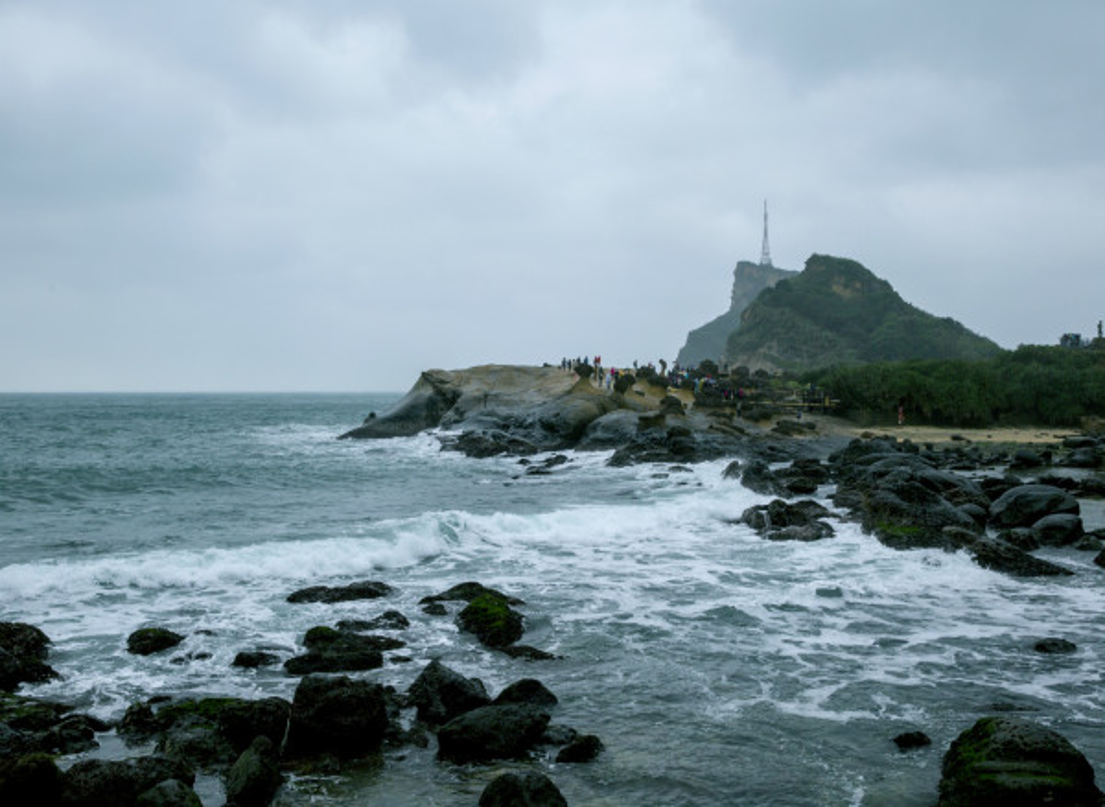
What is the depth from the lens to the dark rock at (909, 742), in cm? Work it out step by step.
Edges: (892, 743), (930, 738)
Physical size parallel to the image plane ≈ 36.9 cm
Apparent size = √((930 − 892)² + (743 − 738)²) = 38 px
Focal length ≈ 790 px
Distance = focal length × physical size / apparent size = 790 × 36.9 / 38 = 767.1 cm
